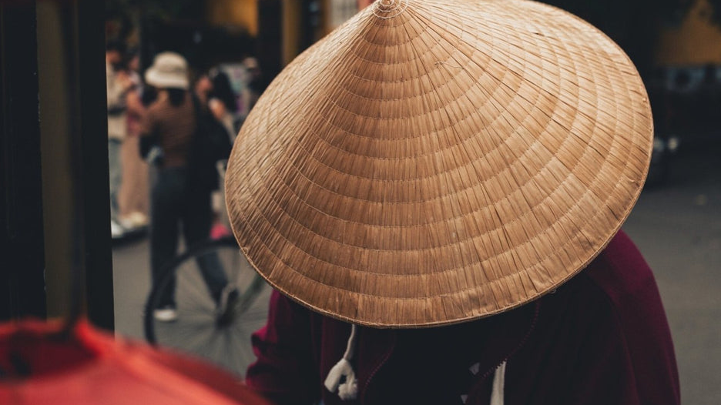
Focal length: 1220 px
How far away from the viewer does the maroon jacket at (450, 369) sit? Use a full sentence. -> From the lens, the maroon jacket at (450, 369) is about 134.5 cm away.
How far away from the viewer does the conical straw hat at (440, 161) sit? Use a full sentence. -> From the lens, the conical straw hat at (440, 161) is about 114.7 cm away.
